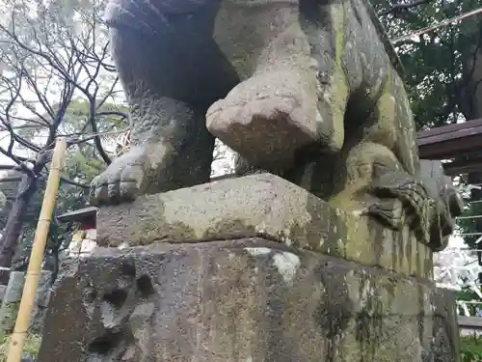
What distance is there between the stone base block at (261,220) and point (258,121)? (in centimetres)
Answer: My estimate is 27 cm.
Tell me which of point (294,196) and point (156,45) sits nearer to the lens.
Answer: Should be point (294,196).
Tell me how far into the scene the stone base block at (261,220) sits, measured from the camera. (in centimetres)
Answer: Somewhere near 176 cm.
